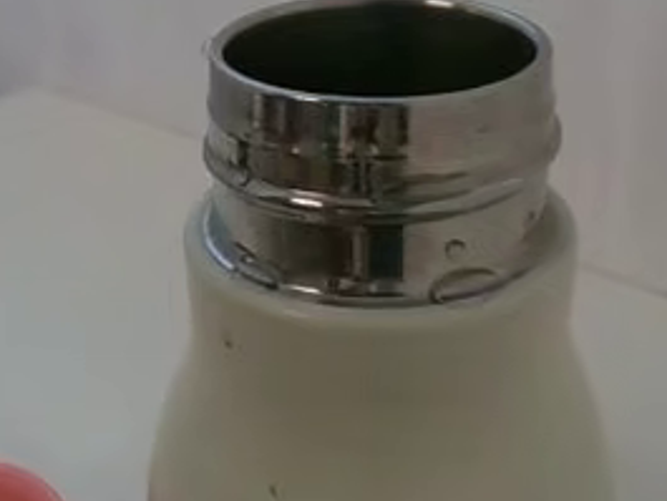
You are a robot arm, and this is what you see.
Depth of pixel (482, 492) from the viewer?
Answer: 12 cm
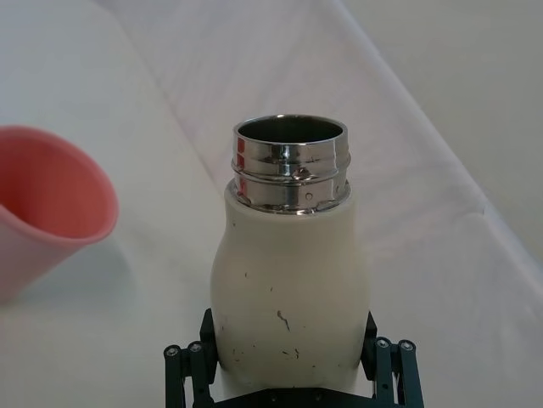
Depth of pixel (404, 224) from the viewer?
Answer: 42 cm
